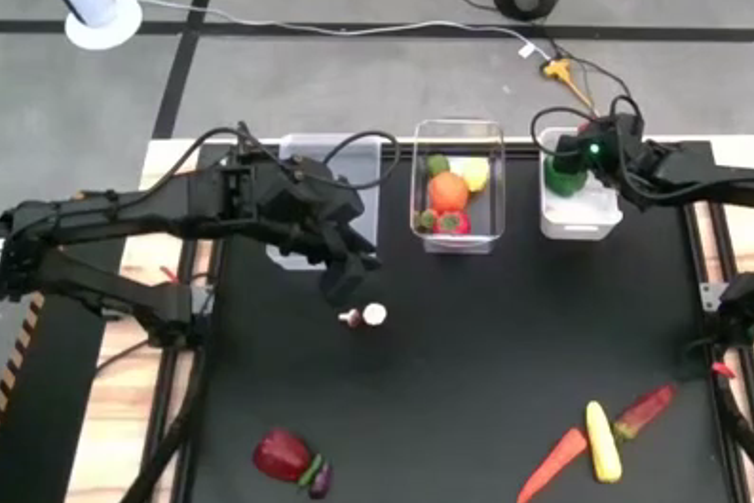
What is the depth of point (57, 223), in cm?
64.8
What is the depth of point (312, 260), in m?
0.780
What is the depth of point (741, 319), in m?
0.911
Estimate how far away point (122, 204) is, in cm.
66.2
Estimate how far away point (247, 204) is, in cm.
67.4
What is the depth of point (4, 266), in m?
0.657
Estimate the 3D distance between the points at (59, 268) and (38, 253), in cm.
8.9
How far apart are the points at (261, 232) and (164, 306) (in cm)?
28.5
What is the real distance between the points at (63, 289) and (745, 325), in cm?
95.5
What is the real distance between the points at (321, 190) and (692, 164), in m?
0.494
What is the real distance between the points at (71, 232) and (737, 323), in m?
0.898
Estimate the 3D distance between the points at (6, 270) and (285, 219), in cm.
30.5
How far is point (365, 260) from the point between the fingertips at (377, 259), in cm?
4.5
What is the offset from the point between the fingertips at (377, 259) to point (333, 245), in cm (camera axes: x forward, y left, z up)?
-8.1, 4.7, 2.0
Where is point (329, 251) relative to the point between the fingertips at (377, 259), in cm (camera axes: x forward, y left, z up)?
-8.3, 5.2, 1.3
